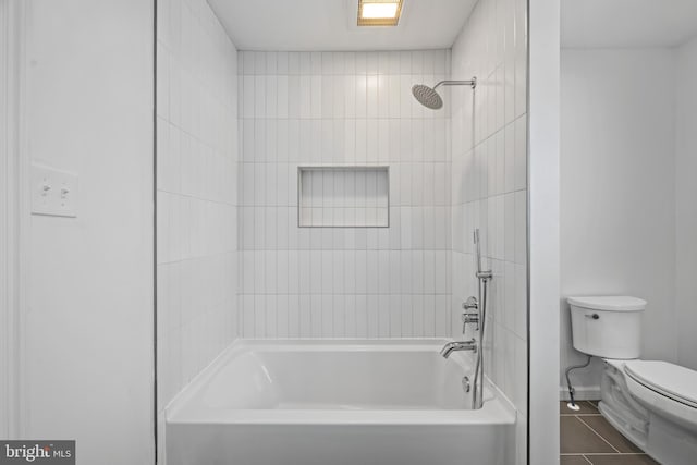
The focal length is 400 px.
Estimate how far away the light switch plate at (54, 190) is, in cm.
93.4
